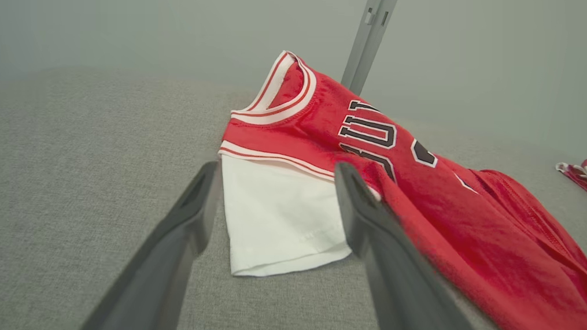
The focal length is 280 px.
Query: What's the z-distance of the spot at (577, 300) from the camera?
(a) 880 mm
(b) 215 mm
(c) 435 mm
(d) 1779 mm
Result: b
Query: Which has the larger distance to the camera, the white sleeve @ (274, 217) or the garment @ (391, 175)?
(a) the garment
(b) the white sleeve
Result: a
Query: How far from the camera would you say the spot at (10, 65) is?
(a) 680 mm
(b) 344 mm
(c) 1340 mm
(d) 2644 mm
Result: a
Query: i need the depth for the spot at (527, 82)
(a) 196 mm
(b) 95 mm
(c) 843 mm
(d) 407 mm
Result: c
Query: Order the spot at (582, 185) and the spot at (408, 4) by distance to the camera: which is closest?
(a) the spot at (582, 185)
(b) the spot at (408, 4)
Result: a
Query: how far the garment @ (391, 175) from the white sleeve @ (274, 217)
(a) 59 mm
(b) 120 mm
(c) 240 mm
(d) 30 mm
Result: b
Query: Determine whether the spot at (222, 143) is located at a distance greater than 100 mm from the camera.
(a) No
(b) Yes
Result: b
